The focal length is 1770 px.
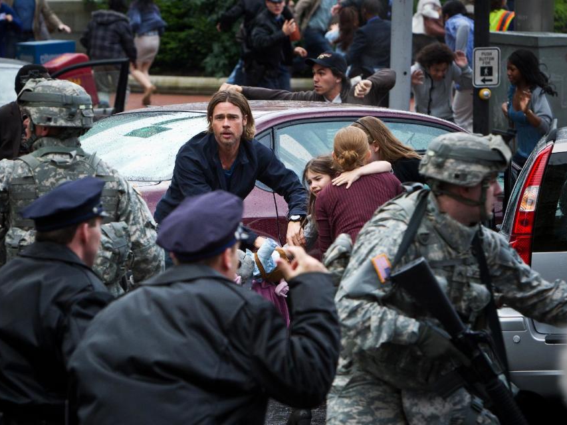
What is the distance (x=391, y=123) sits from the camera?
1250cm

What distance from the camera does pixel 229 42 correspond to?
116ft

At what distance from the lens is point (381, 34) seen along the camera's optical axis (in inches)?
797

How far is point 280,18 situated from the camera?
20423 millimetres

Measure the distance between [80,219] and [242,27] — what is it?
51.8 feet

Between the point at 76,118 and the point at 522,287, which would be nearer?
the point at 522,287

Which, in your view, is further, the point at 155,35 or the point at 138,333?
the point at 155,35

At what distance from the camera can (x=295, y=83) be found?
33.8 metres

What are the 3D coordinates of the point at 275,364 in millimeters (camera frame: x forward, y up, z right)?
(4775, -409, -21)

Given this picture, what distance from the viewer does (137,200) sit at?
26.8 feet

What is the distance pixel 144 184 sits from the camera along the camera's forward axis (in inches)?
435

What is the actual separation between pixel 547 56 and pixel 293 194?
8.98m

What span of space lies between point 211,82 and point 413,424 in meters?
28.7

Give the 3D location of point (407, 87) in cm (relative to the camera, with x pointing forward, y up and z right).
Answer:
(1727, 122, 121)

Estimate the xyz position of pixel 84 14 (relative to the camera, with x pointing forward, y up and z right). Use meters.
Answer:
(38.32, 4.28, -4.31)

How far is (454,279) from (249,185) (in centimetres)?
435

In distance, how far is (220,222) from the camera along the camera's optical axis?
4939 millimetres

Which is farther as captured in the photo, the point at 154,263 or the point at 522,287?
the point at 154,263

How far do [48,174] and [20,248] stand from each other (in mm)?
347

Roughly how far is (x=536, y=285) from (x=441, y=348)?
0.82 metres

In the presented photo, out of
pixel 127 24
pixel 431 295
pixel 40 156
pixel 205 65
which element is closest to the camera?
pixel 431 295

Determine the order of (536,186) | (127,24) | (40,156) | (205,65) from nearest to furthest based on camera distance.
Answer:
(40,156) → (536,186) → (127,24) → (205,65)

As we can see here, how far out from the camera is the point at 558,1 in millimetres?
33034
